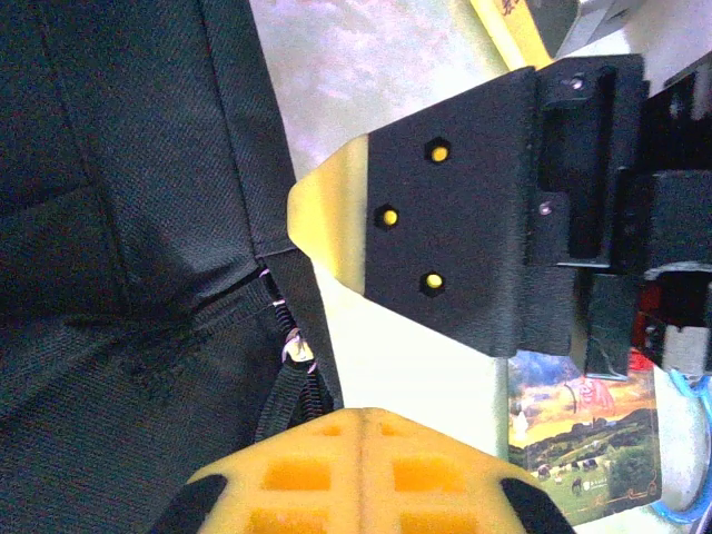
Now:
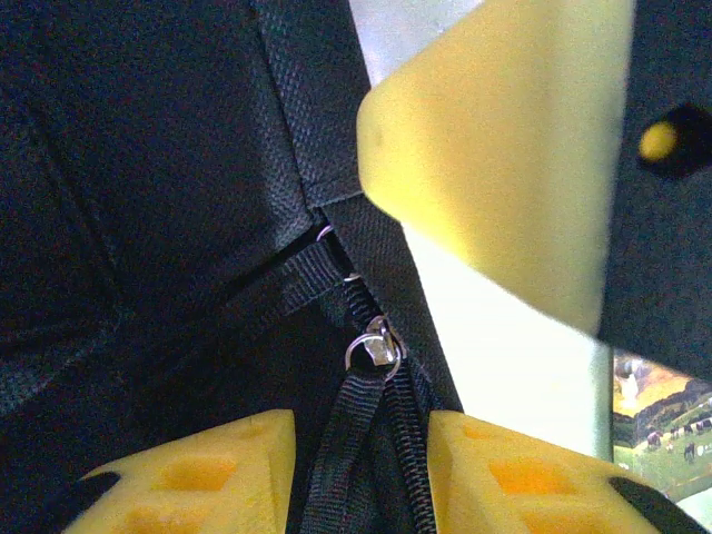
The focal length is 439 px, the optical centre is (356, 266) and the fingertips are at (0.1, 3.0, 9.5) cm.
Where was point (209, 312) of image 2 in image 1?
[188, 316]
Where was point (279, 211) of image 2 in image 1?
[238, 258]
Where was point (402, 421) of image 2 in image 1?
[310, 405]
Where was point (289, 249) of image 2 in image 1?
[242, 281]
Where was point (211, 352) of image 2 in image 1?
[185, 344]
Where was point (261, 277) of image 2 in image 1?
[223, 297]
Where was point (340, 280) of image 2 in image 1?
[272, 303]
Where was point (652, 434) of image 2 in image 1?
[542, 466]
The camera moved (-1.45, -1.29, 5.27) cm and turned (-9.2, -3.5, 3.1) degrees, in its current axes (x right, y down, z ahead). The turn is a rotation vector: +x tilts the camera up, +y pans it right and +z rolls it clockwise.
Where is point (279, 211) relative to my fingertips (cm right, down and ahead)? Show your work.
Match in image 1: (238, 258)
Lens distortion: small
With the camera's turn undone = (238, 258) rotated by (9.2, 3.5, -3.1) degrees = (263, 193)
Disparity in y = 193 − 211 = -18 px
Pixels from centre = 193 − 266 = -73 px
Depth = (focal length × move down − pixels from centre × move ahead) / disparity = (439 × (-1.29) − (-73) × 5.27) / (-18) = (-566.31 − (-384.71)) / (-18) = -181.6 / (-18) = 10.1 cm
Right of the camera = (x − centre x) × depth / focal length = (279 − 356) × 10.1 / 439 = -1.8 cm
Down from the camera = (y − centre y) × depth / focal length = (211 − 266) × 10.1 / 439 = -1.3 cm
From the fingertips = (right, down, depth) − fingertips = (-1.8, -1.3, 10.1) − (0.1, 3.0, 9.5) = (-1.9, -4.3, 0.6) cm
Between the fingers? no
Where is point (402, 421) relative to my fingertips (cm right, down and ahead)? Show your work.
Match in image 1: (310, 405)
Lens distortion: small
With the camera's turn undone = (310, 405) rotated by (9.2, 3.5, -3.1) degrees = (344, 332)
Disparity in y = 332 − 421 = -89 px
Pixels from centre = 332 − 266 = 66 px
Depth = (focal length × move down − pixels from centre × move ahead) / disparity = (439 × (-1.29) − 66 × 5.27) / (-89) = (-566.31 − 347.82) / (-89) = -914.13 / (-89) = 10.3 cm
Right of the camera = (x − centre x) × depth / focal length = (402 − 356) × 10.3 / 439 = 1.1 cm
Down from the camera = (y − centre y) × depth / focal length = (421 − 266) × 10.3 / 439 = 3.6 cm
From the fingertips = (right, down, depth) − fingertips = (1.1, 3.6, 10.3) − (0.1, 3.0, 9.5) = (1.0, 0.6, 0.8) cm
Between the fingers? yes
